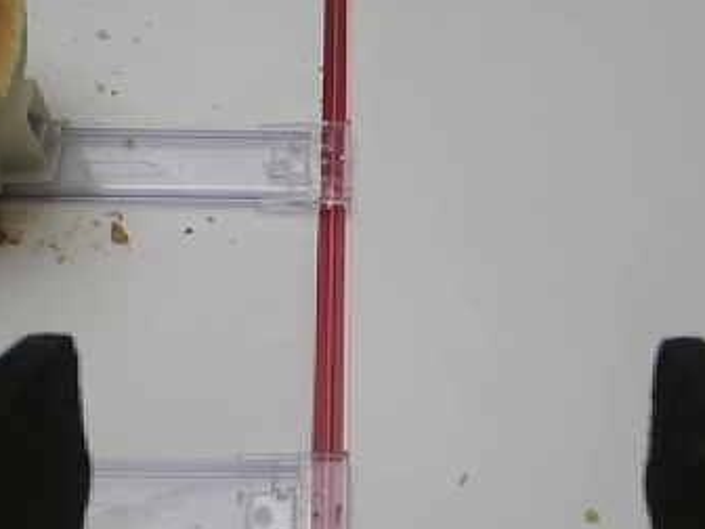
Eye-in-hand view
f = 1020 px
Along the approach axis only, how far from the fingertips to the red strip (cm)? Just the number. 18.8
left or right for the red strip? left
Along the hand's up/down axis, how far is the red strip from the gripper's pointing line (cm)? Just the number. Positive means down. 14.3
